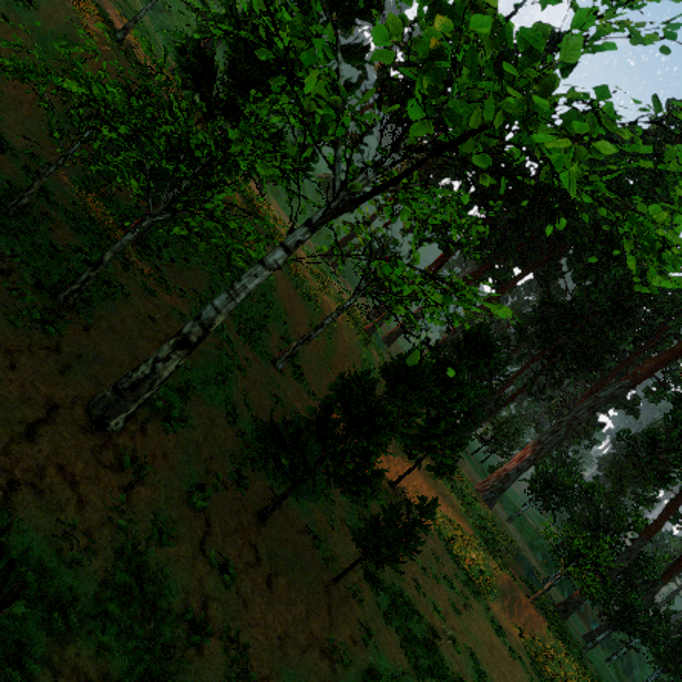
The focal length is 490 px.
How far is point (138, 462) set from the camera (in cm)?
1071

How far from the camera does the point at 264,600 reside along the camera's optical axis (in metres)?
11.4

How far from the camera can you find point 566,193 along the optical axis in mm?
34854

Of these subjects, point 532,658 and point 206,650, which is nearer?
point 206,650

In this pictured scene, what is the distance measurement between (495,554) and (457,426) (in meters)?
10.2

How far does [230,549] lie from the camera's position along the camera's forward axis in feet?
38.3

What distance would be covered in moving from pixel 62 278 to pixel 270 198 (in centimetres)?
3296

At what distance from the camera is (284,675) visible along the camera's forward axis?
10.2 meters

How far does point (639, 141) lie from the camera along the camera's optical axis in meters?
9.48

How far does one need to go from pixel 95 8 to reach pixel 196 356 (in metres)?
21.6

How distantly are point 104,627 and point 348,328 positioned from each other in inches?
1038

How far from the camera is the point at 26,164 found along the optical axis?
16.9 meters

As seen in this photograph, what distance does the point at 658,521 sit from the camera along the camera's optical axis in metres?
31.6

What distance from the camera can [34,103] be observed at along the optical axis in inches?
781

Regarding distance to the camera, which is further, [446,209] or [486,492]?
[486,492]

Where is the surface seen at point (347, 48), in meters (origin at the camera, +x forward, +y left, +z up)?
(18.49, -0.27, 11.43)

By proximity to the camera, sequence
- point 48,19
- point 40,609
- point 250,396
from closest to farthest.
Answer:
1. point 40,609
2. point 250,396
3. point 48,19

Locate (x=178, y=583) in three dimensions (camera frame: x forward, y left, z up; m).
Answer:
(9.63, 3.04, -4.52)

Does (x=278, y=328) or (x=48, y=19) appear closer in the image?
(x=48, y=19)

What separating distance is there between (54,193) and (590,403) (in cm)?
3534

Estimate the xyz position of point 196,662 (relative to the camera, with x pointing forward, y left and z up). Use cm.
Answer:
(877, 243, -545)

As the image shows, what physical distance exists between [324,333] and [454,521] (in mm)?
13574

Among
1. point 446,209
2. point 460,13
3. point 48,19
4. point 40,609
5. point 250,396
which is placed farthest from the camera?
point 48,19
